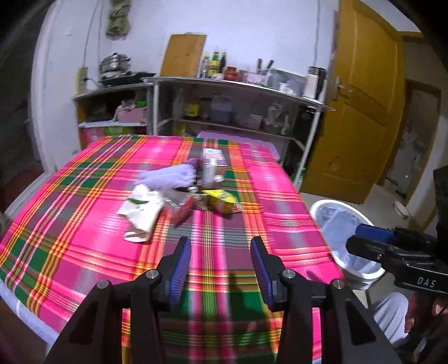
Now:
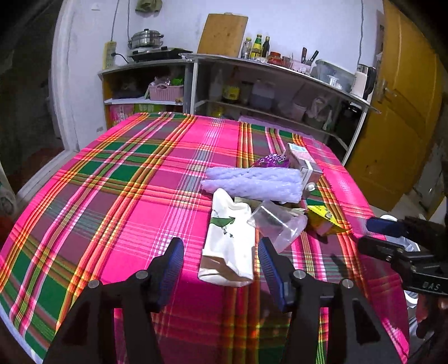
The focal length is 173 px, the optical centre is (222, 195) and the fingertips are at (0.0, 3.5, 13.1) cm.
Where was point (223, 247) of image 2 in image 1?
[130, 213]
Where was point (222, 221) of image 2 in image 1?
[137, 201]
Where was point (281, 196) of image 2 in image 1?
[176, 184]
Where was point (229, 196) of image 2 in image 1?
[149, 188]
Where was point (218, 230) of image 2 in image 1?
[132, 205]
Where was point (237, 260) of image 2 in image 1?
[139, 222]
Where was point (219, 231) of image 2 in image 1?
[133, 206]
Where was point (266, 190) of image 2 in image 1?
[169, 181]
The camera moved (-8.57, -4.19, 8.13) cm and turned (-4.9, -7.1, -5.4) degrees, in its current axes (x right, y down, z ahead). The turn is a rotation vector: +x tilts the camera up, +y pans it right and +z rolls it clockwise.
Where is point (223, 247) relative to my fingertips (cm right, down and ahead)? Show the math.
Same point in image 1: (130, 213)
Lens distortion: too large to triangulate
Depth by eye: about 11.6 cm
Right of the camera = (x - centre x) * depth / focal length = (223 - 222) * 11.6 / 173 = 0.1 cm
Down from the camera = (y - centre y) * depth / focal length = (247 - 195) * 11.6 / 173 = 3.5 cm
Offset = (right, down, depth) - fingertips = (0.1, 3.5, 11.6) - (0.0, 3.5, 13.1) = (0.1, 0.0, -1.5) cm
If I closed now, would that point be between the fingertips? yes
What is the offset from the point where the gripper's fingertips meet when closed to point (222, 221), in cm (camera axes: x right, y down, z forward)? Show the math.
Same point in image 1: (137, 201)
Lens distortion: too large to triangulate
Depth by eye: about 14.2 cm
Right of the camera = (x - centre x) * depth / focal length = (222 - 222) * 14.2 / 173 = 0.0 cm
Down from the camera = (y - centre y) * depth / focal length = (221 - 195) * 14.2 / 173 = 2.1 cm
Offset = (right, down, depth) - fingertips = (0.0, 2.1, 14.2) - (0.0, 3.5, 13.1) = (0.0, -1.4, 1.1) cm
If I closed now, would that point be between the fingertips? maybe
